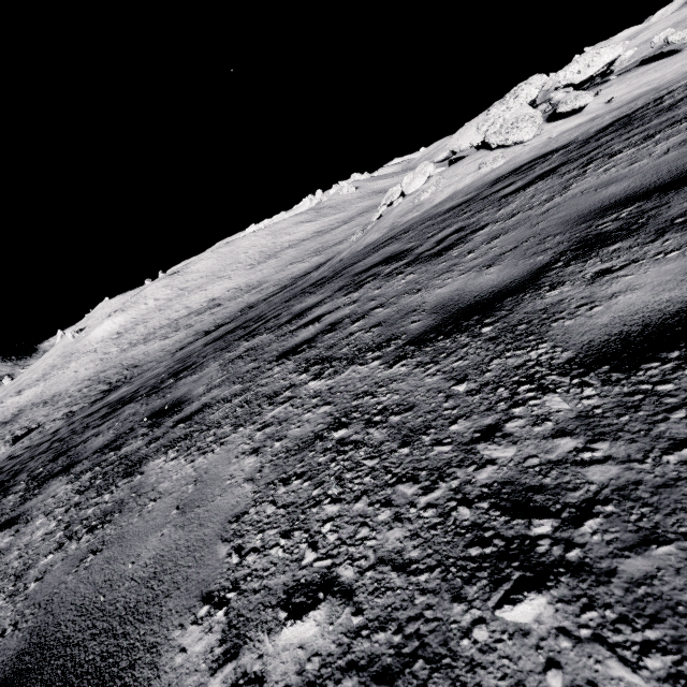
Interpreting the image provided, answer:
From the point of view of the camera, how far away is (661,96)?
5.79 m

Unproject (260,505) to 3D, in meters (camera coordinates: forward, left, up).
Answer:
(1.52, 0.37, -0.72)

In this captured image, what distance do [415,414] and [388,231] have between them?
10.2 m

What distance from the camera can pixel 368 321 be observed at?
3264mm

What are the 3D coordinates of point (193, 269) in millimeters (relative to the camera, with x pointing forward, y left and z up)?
(75375, 32859, 16135)

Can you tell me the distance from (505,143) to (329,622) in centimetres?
1195

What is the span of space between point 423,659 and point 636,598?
416mm

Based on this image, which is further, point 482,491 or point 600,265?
point 600,265

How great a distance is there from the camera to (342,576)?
98 cm

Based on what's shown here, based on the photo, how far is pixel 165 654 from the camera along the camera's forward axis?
107cm

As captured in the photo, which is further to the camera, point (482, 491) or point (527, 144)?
point (527, 144)

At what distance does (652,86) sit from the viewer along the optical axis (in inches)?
308

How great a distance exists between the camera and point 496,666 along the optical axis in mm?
631

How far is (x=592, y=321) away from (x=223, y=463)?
209 cm

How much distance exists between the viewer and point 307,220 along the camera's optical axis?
77.4m

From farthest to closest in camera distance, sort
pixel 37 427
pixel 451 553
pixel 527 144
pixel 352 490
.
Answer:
pixel 37 427 > pixel 527 144 > pixel 352 490 > pixel 451 553

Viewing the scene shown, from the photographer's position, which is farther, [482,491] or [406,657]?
[482,491]

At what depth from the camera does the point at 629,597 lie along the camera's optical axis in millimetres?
613

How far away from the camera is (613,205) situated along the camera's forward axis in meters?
2.50

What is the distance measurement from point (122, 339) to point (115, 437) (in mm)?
60728

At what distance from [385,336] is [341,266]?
23.0 ft

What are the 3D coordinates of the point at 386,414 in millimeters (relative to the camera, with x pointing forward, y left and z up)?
(1623, -205, -337)

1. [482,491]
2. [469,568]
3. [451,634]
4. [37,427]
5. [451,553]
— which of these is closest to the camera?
[451,634]
